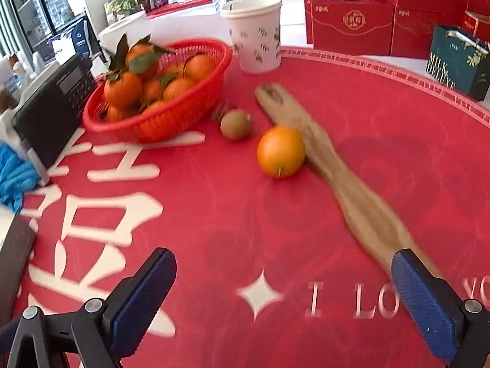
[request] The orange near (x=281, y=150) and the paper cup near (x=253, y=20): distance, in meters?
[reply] roughly 0.166 m
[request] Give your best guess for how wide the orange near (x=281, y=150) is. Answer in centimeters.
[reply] roughly 3.3 cm
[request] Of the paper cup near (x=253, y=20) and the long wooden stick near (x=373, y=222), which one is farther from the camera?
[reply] the paper cup
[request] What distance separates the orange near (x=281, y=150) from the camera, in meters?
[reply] roughly 0.173 m
